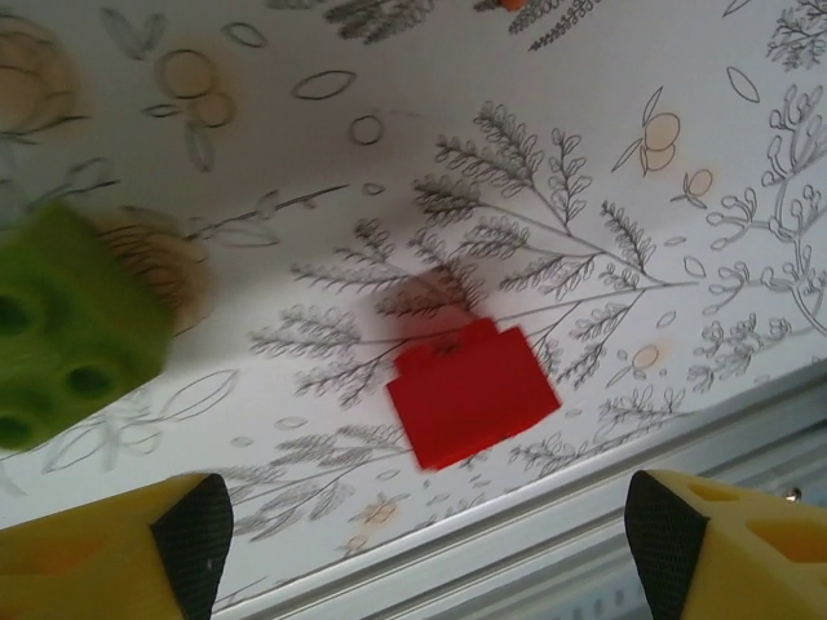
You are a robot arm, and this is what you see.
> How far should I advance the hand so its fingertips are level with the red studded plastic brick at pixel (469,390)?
about 0.015 meters
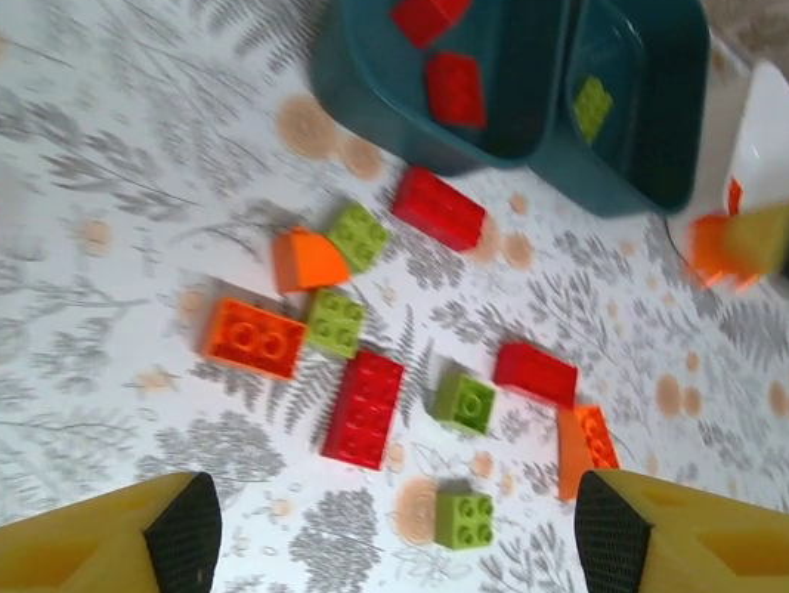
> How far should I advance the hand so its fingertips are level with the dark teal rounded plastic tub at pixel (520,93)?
about 0.359 meters
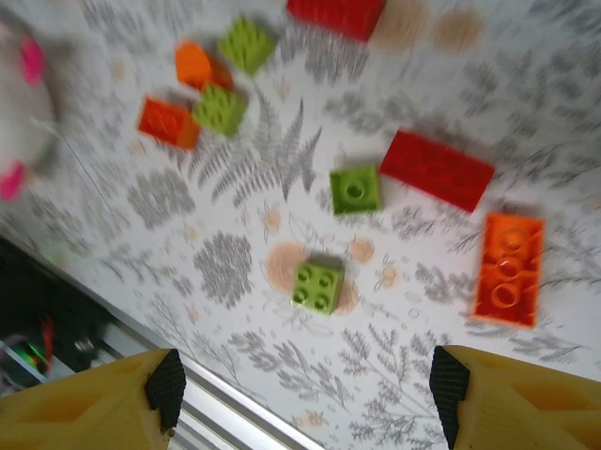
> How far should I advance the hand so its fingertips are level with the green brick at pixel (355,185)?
about 0.165 meters
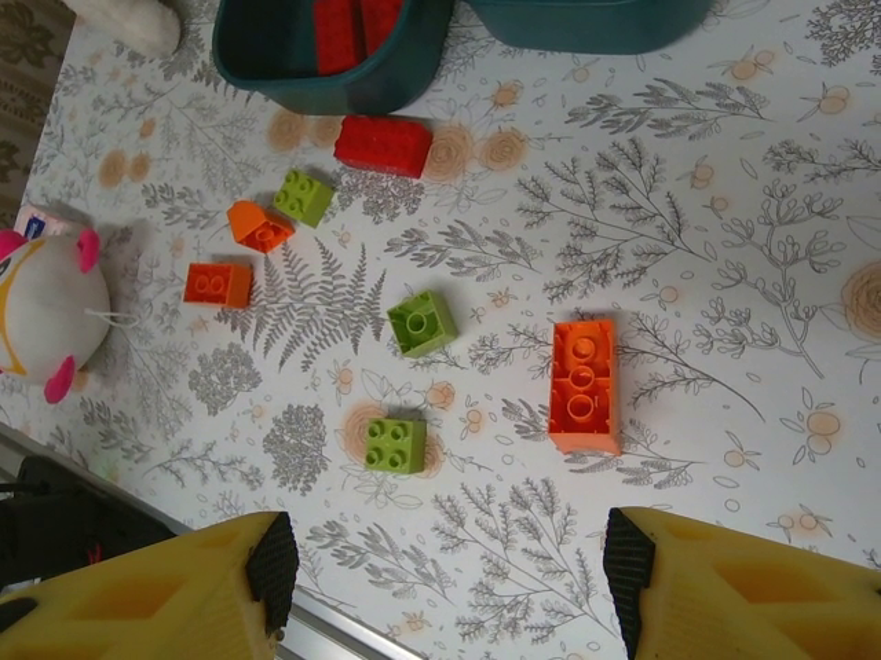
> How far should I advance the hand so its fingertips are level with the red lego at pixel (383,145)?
about 0.310 meters
